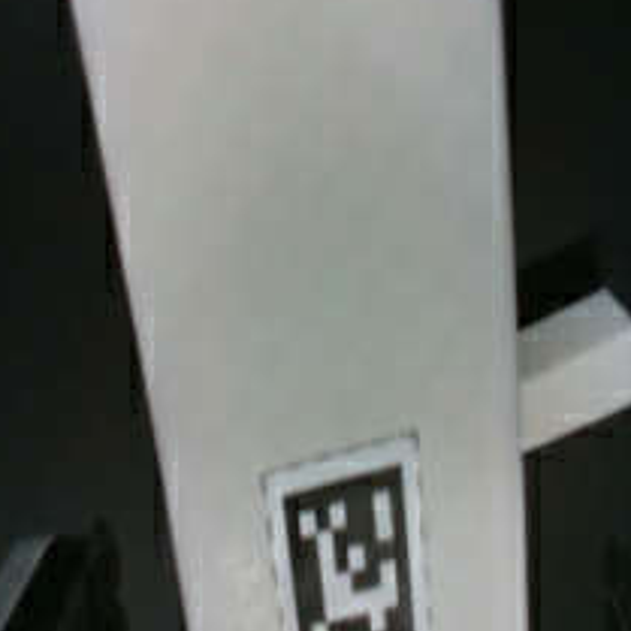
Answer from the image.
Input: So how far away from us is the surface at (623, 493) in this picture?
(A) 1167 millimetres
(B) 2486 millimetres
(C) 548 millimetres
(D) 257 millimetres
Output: (D)
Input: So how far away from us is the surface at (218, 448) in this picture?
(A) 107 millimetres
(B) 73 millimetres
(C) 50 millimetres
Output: (B)
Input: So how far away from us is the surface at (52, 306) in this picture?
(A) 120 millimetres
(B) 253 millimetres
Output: (B)
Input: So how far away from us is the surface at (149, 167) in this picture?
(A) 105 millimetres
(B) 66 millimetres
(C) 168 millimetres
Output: (B)
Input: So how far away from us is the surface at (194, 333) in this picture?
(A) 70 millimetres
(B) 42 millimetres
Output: (A)
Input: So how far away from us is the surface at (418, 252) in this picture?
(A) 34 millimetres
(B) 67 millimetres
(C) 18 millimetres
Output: (B)
